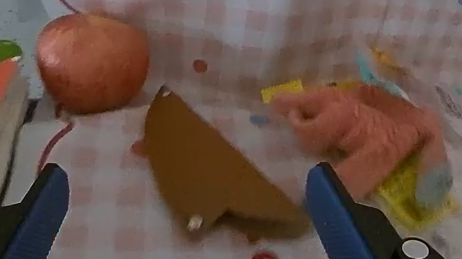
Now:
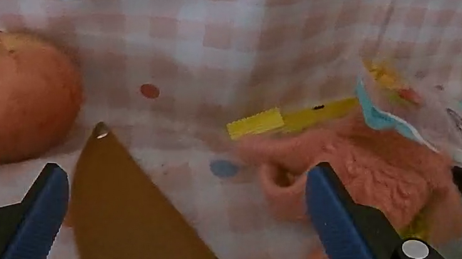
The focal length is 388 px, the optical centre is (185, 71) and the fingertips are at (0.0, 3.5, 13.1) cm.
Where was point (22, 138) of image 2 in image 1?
[108, 91]
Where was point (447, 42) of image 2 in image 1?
[438, 36]
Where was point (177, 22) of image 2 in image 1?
[225, 9]
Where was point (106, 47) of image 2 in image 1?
[167, 29]
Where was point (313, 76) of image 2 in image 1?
[325, 60]
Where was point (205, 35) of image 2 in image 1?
[246, 20]
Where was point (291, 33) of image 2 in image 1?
[309, 21]
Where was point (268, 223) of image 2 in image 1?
[296, 155]
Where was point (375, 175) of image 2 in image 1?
[375, 121]
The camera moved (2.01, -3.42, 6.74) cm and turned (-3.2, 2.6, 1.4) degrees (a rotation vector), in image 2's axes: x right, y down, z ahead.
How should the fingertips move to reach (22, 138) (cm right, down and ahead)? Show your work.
Same point in image 1: (108, 91)
Lens distortion: too large to triangulate
Estimated depth ≈ 18.9 cm
Right of the camera ≈ -8.6 cm
Down from the camera ≈ 3.5 cm
Offset = (right, down, depth) - fingertips = (-8.6, 3.5, 18.9) - (0.0, 3.5, 13.1) = (-8.6, 0.0, 5.8) cm
Between the fingers? no
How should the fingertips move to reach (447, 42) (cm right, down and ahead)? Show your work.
Same point in image 1: (438, 36)
Lens distortion: too large to triangulate
Estimated depth ≈ 25.4 cm
Right of the camera ≈ 20.6 cm
Down from the camera ≈ -2.2 cm
Offset = (right, down, depth) - fingertips = (20.6, -2.2, 25.4) - (0.0, 3.5, 13.1) = (20.6, -5.7, 12.3) cm
Between the fingers? no
